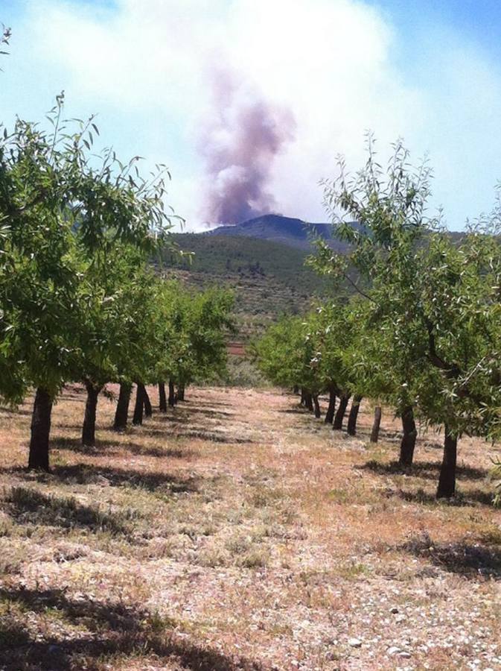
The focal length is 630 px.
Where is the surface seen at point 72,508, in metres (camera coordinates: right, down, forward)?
(-4.18, 4.07, 14.82)

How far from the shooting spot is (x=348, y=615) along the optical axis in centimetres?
1001

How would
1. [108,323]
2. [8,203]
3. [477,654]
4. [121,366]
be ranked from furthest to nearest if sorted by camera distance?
[121,366] > [108,323] > [477,654] > [8,203]

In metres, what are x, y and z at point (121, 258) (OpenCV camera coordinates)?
(-4.69, -2.80, 22.94)

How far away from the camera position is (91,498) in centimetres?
1628

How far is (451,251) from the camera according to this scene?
593 inches

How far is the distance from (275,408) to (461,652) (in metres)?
60.6

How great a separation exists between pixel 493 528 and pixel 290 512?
17.6 feet

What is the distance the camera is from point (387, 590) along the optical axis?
1140 cm

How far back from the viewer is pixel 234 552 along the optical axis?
42.8 feet

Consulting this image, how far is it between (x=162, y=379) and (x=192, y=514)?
24857 mm

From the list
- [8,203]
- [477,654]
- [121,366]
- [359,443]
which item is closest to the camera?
[8,203]

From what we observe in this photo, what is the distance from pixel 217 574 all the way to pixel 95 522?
3819mm

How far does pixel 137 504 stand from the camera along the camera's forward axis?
1608 cm

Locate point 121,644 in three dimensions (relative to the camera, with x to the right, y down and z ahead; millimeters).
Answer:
(-1586, 3801, 7766)

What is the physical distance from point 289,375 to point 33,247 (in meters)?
52.4

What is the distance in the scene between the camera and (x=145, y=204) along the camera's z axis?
7.42m

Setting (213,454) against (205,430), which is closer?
(213,454)

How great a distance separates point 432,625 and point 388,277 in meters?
7.43

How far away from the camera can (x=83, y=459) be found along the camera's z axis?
22562 mm

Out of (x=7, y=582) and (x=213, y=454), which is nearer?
(x=7, y=582)

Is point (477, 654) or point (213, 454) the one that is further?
point (213, 454)

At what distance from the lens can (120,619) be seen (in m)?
8.66
